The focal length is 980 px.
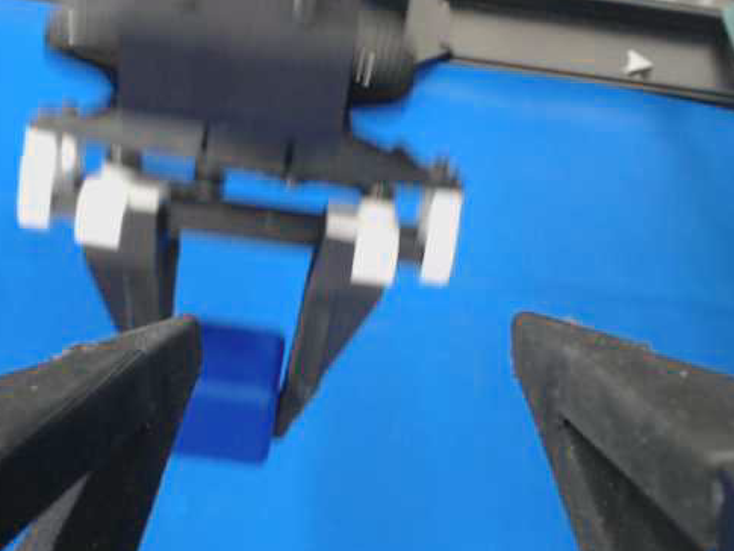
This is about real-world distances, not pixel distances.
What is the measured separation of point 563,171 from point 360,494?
32.3 centimetres

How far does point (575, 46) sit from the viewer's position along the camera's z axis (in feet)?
2.755

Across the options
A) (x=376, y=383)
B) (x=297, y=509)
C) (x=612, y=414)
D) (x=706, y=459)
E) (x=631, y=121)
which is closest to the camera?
(x=706, y=459)

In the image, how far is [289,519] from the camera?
0.435 m

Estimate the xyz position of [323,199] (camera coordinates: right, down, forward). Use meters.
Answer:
(-0.027, -0.048, 0.618)

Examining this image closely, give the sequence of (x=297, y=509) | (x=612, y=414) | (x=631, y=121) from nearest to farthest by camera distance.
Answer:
(x=612, y=414), (x=297, y=509), (x=631, y=121)

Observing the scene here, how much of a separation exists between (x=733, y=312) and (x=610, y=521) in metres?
0.513

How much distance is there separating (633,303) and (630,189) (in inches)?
4.81

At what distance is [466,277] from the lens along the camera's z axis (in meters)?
0.582

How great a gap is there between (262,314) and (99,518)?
0.413 metres

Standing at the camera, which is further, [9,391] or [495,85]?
[495,85]

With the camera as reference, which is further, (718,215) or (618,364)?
(718,215)

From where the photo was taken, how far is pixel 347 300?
0.262 meters

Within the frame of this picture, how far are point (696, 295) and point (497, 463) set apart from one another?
0.668 ft

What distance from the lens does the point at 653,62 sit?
2.755 feet

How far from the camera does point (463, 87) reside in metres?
0.752

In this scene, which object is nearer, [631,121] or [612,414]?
[612,414]

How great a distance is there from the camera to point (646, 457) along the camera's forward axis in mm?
98

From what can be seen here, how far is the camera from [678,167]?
2.339 ft

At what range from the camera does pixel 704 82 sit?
2.717 ft

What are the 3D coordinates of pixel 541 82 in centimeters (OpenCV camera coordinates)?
(13.7, -15.2, 77.6)

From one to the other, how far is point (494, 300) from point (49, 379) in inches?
18.79

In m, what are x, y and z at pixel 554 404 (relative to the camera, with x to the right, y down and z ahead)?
(0.026, 0.018, 0.134)
